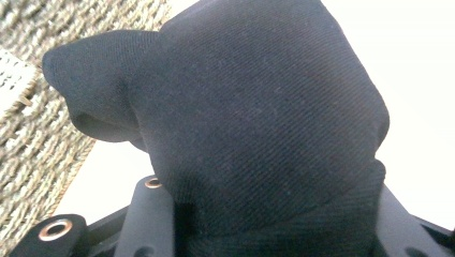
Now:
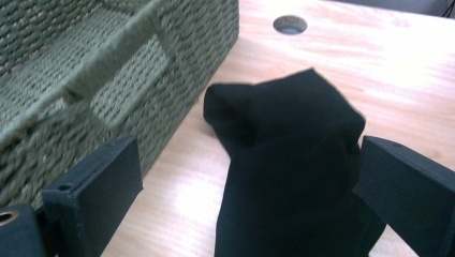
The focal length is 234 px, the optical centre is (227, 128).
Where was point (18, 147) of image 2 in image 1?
out of view
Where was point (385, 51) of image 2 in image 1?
[362, 17]
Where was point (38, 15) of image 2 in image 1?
out of view
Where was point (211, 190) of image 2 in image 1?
hidden
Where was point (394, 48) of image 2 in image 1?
[373, 12]
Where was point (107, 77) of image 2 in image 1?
out of view
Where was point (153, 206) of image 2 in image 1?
out of view
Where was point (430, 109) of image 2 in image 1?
[415, 97]
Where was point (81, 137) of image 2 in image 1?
out of view
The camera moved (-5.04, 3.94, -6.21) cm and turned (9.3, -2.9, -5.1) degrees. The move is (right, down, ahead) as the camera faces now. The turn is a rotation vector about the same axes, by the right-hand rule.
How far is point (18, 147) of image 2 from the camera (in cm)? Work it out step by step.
In image 1: out of view, so can't triangulate
Estimated depth ≈ 11.6 cm
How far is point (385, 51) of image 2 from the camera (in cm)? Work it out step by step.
In image 1: (362, 17)
Lens distortion: small
Without the rotation = (362, 17) rotated by (-9.3, 2.9, 5.1) degrees = (377, 70)
Shift in y = 70 − 51 = 19 px
Pixels from centre = 70 − 128 = -58 px
Depth = (focal length × move down − pixels from centre × move ahead) / shift = (234 × 3.94 − (-58) × (-6.21)) / 19 = (921.96 − 360.18) / 19 = 561.78 / 19 = 29.6 cm
